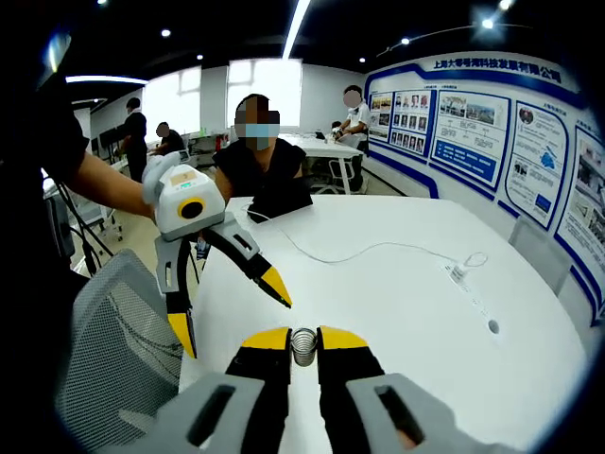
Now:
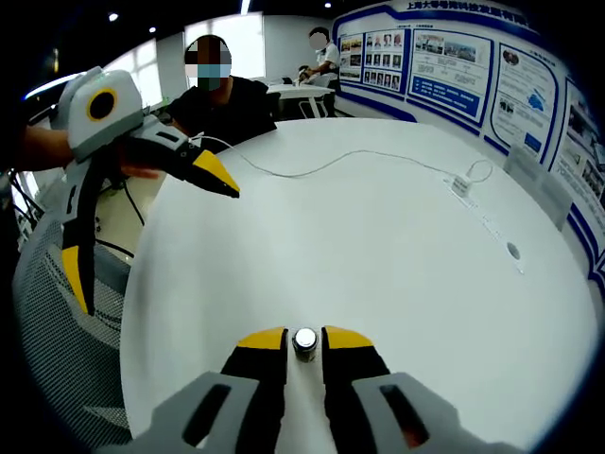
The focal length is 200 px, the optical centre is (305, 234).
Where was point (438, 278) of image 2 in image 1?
[421, 351]
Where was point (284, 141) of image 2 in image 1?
[318, 217]
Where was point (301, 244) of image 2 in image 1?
[329, 321]
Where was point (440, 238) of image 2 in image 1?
[430, 322]
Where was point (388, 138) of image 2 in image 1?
[406, 222]
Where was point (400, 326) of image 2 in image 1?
hidden
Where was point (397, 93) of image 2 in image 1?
[421, 156]
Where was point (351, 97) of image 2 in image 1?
[377, 157]
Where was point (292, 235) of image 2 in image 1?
[324, 313]
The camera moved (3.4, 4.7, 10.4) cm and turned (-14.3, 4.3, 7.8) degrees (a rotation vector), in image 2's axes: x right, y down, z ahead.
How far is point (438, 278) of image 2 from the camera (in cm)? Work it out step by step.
In image 1: (421, 351)
Lens distortion: too large to triangulate
Depth ≈ 18.9 cm
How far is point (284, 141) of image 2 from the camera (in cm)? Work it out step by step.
In image 1: (318, 217)
Lens distortion: too large to triangulate
Depth ≈ 46.1 cm
